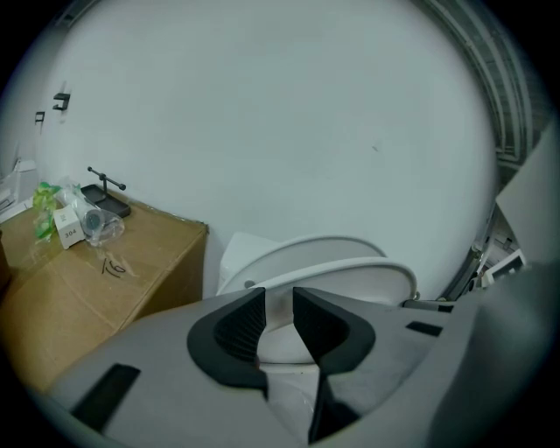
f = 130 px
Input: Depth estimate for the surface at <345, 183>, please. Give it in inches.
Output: 13.5
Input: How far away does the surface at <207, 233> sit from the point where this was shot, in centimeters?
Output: 37.6
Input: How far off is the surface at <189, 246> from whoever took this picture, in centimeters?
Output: 27.6
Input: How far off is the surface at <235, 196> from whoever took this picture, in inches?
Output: 13.4
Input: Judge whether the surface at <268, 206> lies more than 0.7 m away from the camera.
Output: Nope
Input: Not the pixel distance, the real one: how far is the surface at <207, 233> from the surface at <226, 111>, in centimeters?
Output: 34.0
